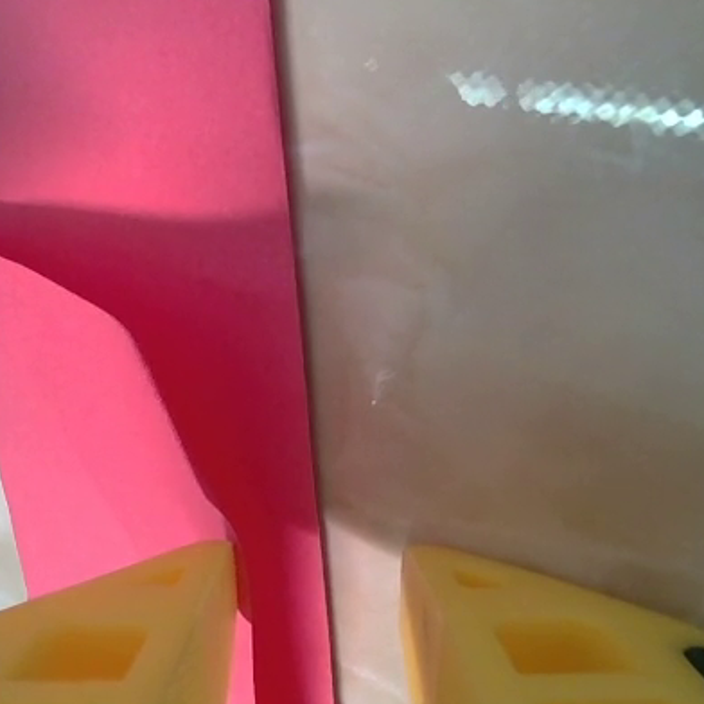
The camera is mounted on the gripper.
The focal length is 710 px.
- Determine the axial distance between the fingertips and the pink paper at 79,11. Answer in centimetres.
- 3.9 centimeters
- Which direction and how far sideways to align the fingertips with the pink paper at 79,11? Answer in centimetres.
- 3.4 centimeters left
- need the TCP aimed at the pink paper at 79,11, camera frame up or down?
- up
